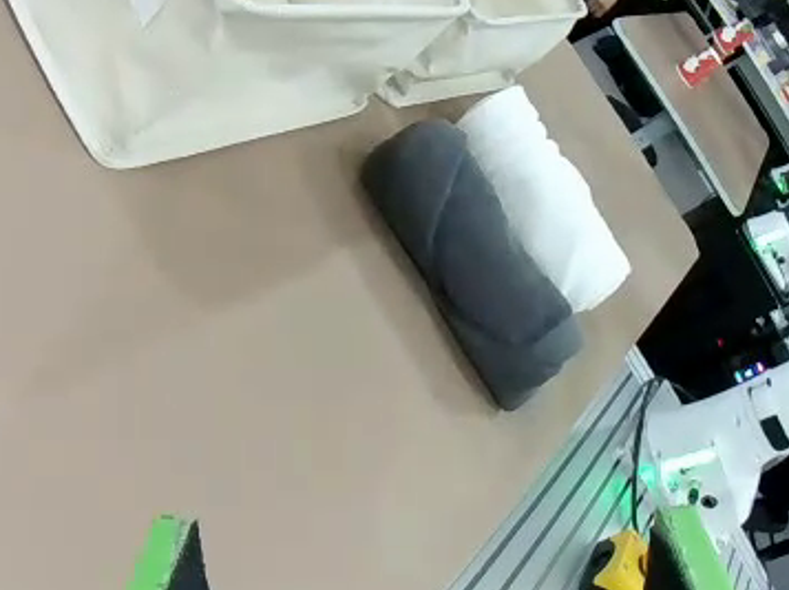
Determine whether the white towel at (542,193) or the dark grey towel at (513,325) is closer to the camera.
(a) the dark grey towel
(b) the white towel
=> (a) the dark grey towel
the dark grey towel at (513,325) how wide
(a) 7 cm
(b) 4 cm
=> (a) 7 cm
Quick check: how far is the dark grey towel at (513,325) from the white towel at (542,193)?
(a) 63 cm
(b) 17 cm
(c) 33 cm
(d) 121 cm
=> (b) 17 cm
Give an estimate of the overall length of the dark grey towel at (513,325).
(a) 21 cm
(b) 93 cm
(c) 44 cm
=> (a) 21 cm
